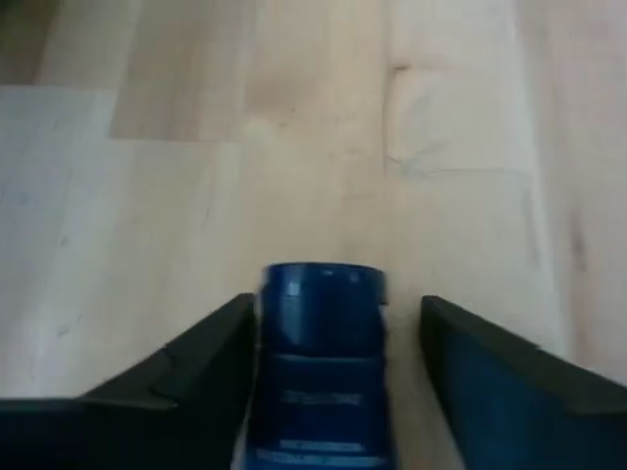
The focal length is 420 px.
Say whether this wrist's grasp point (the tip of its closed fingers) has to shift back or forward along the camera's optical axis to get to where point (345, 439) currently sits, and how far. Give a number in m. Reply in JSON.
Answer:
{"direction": "back", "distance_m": 0.031}

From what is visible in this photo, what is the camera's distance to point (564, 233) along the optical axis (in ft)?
0.37

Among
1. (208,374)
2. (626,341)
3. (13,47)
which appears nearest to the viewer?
(208,374)

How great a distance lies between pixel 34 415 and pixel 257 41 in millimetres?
129

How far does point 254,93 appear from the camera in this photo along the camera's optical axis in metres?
0.13

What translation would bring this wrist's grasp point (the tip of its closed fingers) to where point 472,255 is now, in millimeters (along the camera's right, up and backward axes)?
(35, 15, -1)

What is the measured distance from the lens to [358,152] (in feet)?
0.40

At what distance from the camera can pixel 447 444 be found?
96 mm

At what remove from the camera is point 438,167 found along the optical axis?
12.0 centimetres

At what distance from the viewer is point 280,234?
11.3cm

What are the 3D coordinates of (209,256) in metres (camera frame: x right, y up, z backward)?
(-0.028, -0.006, -0.111)

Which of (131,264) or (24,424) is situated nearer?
(24,424)

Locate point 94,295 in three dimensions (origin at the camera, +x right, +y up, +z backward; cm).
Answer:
(-5.7, -1.6, -10.8)

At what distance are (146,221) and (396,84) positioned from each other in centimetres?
8.4

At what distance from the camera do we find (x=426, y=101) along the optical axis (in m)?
0.13

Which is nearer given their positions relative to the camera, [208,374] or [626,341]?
[208,374]

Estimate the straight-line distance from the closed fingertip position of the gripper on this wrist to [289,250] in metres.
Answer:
0.02

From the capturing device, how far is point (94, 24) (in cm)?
14.0

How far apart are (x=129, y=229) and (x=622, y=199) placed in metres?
0.13

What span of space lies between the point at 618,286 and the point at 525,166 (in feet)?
0.13

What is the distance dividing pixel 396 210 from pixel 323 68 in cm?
5.2

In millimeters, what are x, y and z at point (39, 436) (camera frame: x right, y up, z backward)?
(-23, -17, -35)

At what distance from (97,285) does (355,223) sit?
70 mm

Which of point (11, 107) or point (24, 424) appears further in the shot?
point (11, 107)

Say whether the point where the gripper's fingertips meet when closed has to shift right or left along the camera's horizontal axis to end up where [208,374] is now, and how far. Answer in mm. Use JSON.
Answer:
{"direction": "left", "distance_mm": 24}

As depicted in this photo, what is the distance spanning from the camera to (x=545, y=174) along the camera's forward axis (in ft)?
0.39

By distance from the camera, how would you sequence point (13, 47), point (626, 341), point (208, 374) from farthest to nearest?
point (13, 47), point (626, 341), point (208, 374)
